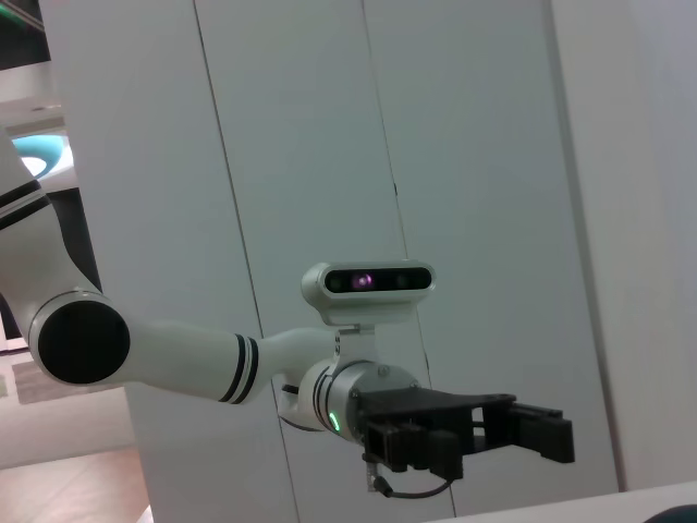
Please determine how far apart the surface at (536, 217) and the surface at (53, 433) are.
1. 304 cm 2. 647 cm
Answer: 1
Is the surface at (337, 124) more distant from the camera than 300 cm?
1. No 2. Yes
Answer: 1
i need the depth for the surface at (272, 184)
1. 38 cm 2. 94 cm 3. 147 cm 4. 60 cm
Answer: 3
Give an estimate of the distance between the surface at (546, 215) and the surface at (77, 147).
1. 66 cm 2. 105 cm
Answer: 2
